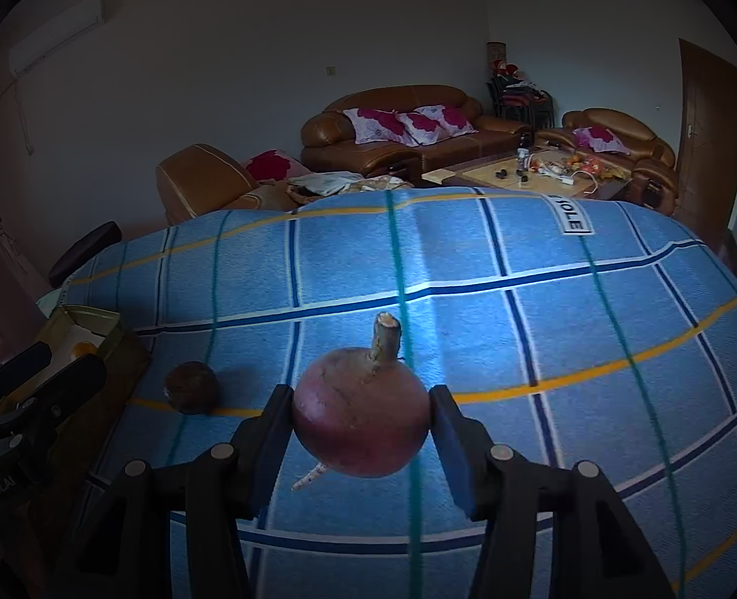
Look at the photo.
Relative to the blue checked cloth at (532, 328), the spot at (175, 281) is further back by 7.0 centimeters.
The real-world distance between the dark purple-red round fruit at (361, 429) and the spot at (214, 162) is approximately 128.9 centimeters.
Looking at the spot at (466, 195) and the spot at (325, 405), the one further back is the spot at (466, 195).
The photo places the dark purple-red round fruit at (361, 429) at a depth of 8.9 centimeters.
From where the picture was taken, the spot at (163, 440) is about 16.4 centimeters away.
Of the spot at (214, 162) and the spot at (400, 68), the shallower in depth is the spot at (214, 162).
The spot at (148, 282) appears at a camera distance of 26.1 centimeters.
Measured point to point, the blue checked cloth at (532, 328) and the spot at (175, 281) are 30.3 centimeters apart.
